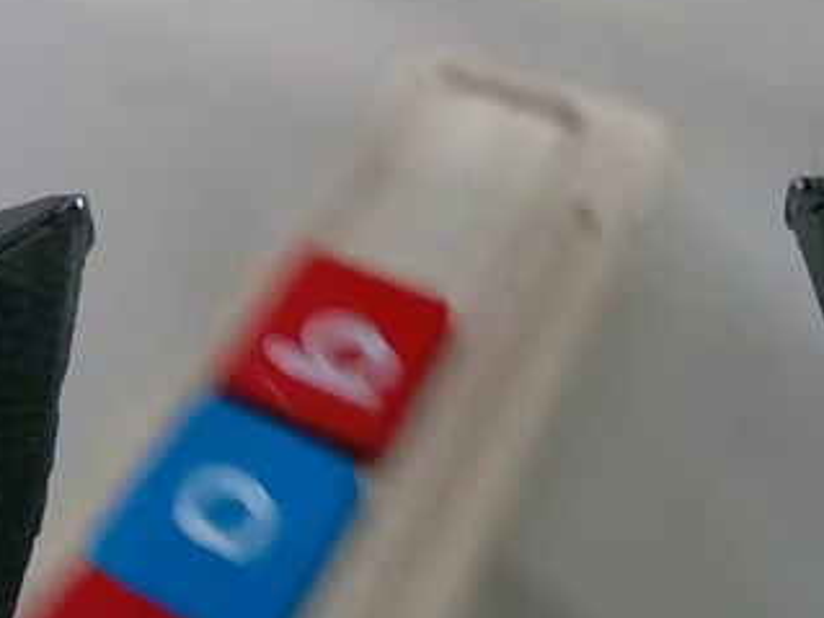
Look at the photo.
If you stood behind the camera looking the way it points, which hand would be on the side of the blue block at (226, 531): left or right?
Answer:
left
Reading the picture downward from its upper edge, which comes last, the red tile at (339, 355) or the blue block at (226, 531)?
Answer:
the blue block
